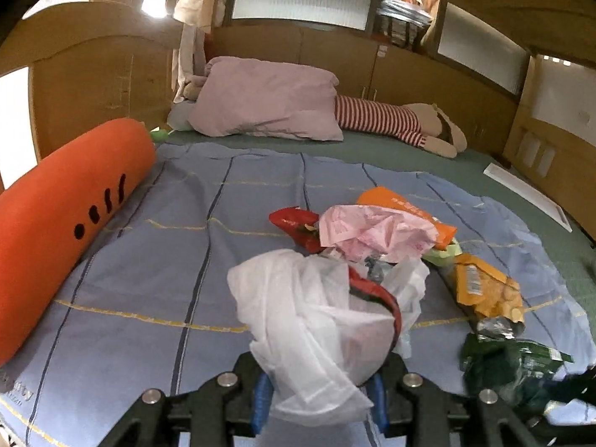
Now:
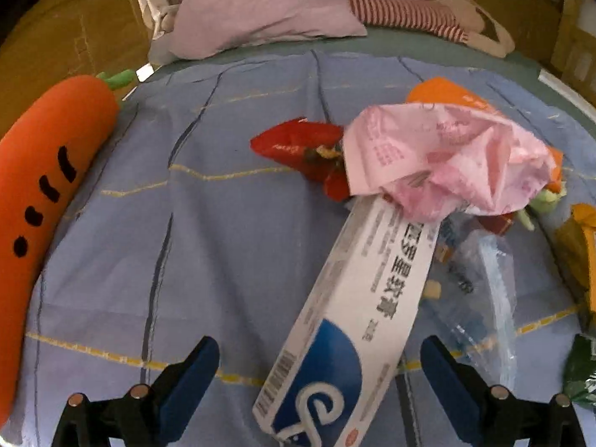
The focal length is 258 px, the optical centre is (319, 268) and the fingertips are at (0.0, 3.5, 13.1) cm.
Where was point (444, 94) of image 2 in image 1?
[379, 198]
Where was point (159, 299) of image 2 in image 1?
[200, 292]
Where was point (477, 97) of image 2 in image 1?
[400, 199]
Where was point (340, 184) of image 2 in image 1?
[315, 244]
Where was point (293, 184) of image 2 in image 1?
[287, 243]
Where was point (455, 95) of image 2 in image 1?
[386, 198]
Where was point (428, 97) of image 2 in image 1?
[369, 200]
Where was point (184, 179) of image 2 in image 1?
[219, 229]
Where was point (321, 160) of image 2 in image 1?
[306, 231]
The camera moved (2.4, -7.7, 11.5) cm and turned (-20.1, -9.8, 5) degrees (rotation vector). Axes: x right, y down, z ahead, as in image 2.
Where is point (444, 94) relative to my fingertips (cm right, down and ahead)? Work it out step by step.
In image 1: (379, 198)
Lens distortion: too large to triangulate
Depth ≈ 15.6 cm
Right of the camera ≈ 10.2 cm
Down from the camera ≈ -14.1 cm
Offset = (right, down, depth) − fingertips = (10.2, -14.1, 15.6) − (0.0, 3.5, 13.1) = (10.2, -17.6, 2.5) cm
Is that point where the fingertips would close? no
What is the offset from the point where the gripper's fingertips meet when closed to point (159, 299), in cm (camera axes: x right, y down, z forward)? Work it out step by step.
In image 1: (200, 292)
Lens distortion: large, but it has little effect on this depth
Without the rotation = (200, 292) rotated by (20.1, 9.8, -5) degrees = (247, 209)
Disparity in y = 209 − 299 = -90 px
Pixels from centre = 209 − 268 = -59 px
Depth = (focal length × move down − pixels from centre × move ahead) / disparity = (258 × (-7.7) − (-59) × 11.5) / (-90) = (-1986.6 − (-678.5)) / (-90) = -1308.1 / (-90) = 14.5 cm
Right of the camera ≈ -10.5 cm
Down from the camera ≈ 2.0 cm
Offset = (right, down, depth) − fingertips = (-10.5, 2.0, 14.5) − (0.0, 3.5, 13.1) = (-10.5, -1.5, 1.4) cm
Is that point where the fingertips would close? no
